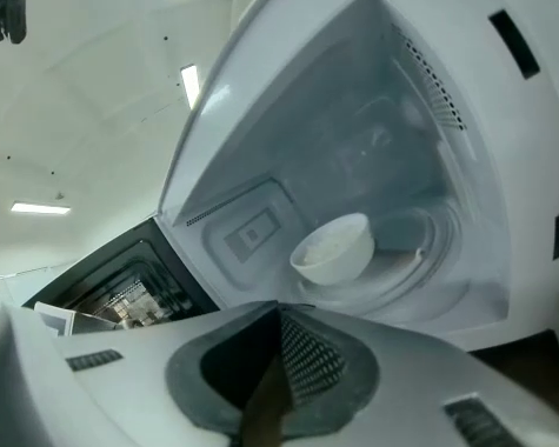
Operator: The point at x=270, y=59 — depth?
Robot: Around 58 mm
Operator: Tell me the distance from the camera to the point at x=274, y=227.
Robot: Around 379 mm
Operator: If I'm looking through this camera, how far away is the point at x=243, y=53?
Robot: Around 61 mm
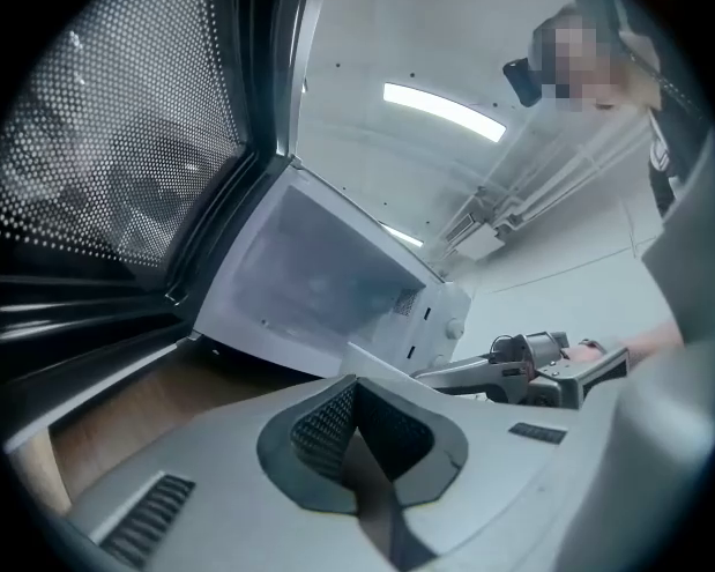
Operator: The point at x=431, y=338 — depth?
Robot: Around 301 mm
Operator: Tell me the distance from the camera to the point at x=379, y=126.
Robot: Around 2009 mm
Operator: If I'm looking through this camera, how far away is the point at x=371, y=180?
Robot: Around 3118 mm
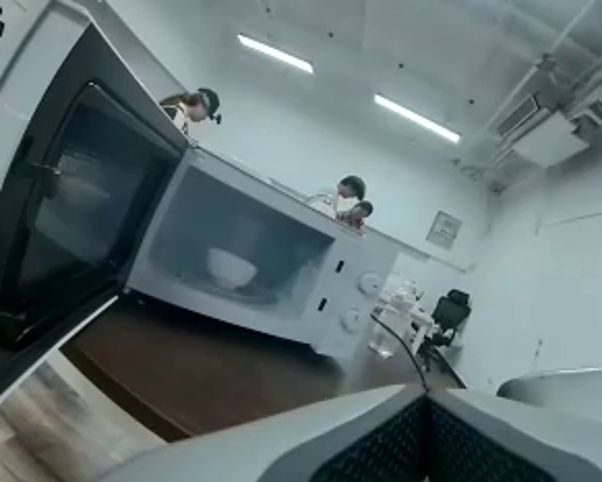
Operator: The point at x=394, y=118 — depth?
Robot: Around 4380 mm
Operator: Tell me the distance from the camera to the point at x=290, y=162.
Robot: Around 4838 mm
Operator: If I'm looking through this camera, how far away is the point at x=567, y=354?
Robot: Around 1600 mm
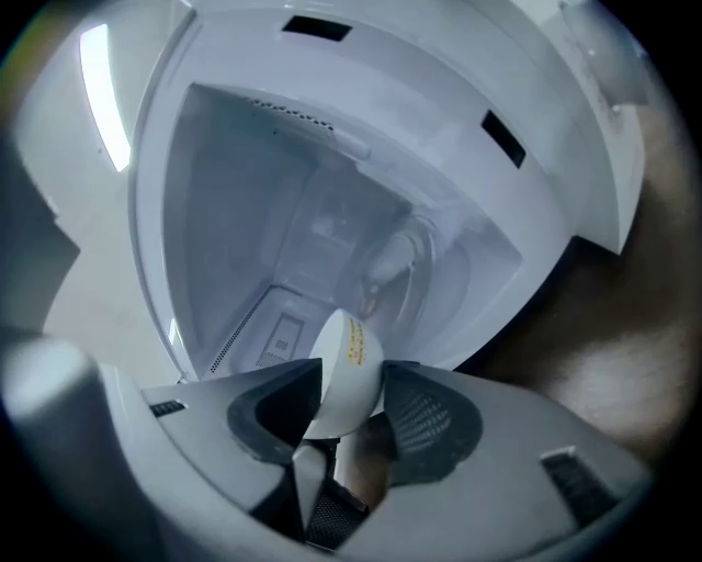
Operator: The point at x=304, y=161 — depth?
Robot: Around 197 mm
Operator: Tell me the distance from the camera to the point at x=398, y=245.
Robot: Around 211 mm
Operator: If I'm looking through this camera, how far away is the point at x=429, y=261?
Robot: Around 137 mm
